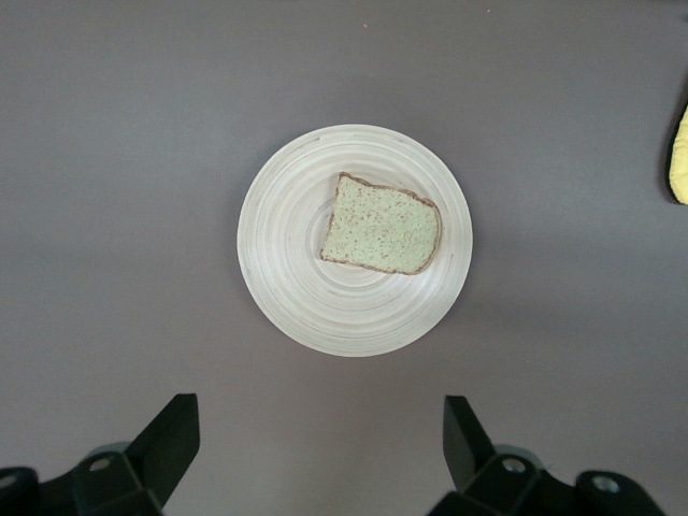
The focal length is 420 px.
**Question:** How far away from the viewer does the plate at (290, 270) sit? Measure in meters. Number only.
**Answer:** 0.567

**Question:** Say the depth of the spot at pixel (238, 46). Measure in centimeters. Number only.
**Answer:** 53.8

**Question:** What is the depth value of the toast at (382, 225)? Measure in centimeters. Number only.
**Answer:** 53.9

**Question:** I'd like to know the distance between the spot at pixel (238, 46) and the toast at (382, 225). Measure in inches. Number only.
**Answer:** 11.7

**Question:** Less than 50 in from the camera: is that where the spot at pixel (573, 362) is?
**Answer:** yes

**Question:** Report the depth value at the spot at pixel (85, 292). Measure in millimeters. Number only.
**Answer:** 597

